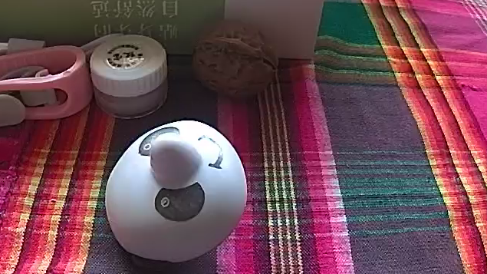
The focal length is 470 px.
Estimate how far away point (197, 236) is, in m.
0.116
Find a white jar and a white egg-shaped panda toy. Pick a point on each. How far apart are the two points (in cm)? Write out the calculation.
White jar: pixel (127, 70), depth ≈ 15.4 cm
White egg-shaped panda toy: pixel (175, 192), depth ≈ 12.0 cm
Gap in the image plane ≈ 4.2 cm
Depth gap = 15.4 - 12.0 = 3.4 cm
Distance = √(gap in the image plane² + depth gap²) = √(4.2² + 3.4²) = 5.4 cm
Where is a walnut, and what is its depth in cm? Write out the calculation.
Position in the image: (235, 57)
Edge pixels: (210, 31), (257, 93)
Size in pixels = √((257 - 210)² + (93 - 31)²) = 78 px
Physical size ≈ 2.8 cm
Depth = focal length × physical size / size in pixels = 470 × 2.8 / 78 = 16.9 cm
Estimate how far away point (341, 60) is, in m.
0.187
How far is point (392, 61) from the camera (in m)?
0.188
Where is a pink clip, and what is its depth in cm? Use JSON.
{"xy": [31, 94], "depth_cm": 15.8}
